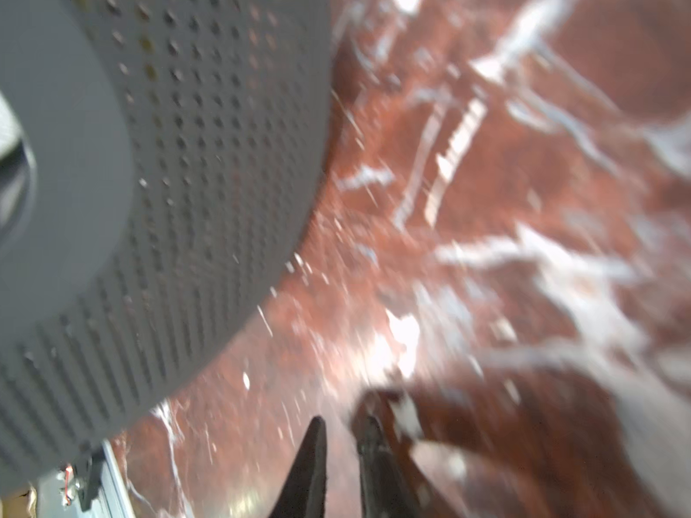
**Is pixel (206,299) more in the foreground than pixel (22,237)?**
No.

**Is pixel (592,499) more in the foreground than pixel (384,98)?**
Yes.

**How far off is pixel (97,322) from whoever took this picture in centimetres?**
Pixel (97,322) sits about 7.8 cm away.

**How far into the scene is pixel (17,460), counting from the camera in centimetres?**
It's 8.4 cm away.

